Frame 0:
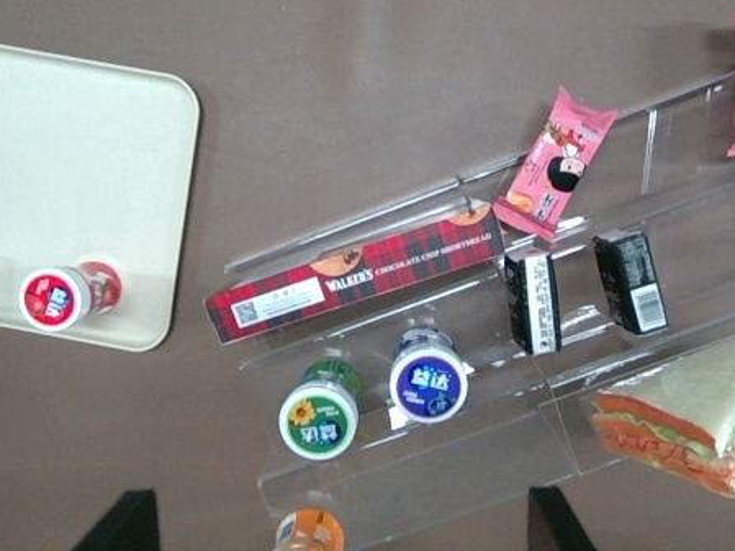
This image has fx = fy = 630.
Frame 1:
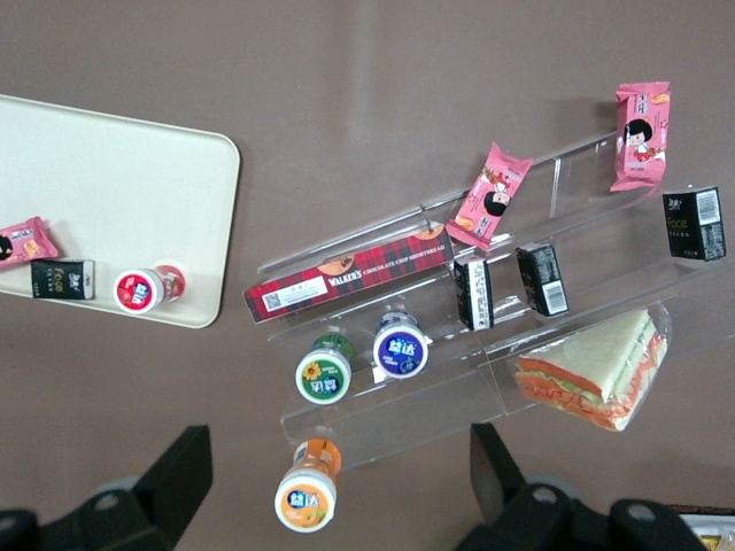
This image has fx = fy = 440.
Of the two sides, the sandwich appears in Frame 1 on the right.
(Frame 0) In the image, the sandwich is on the right.
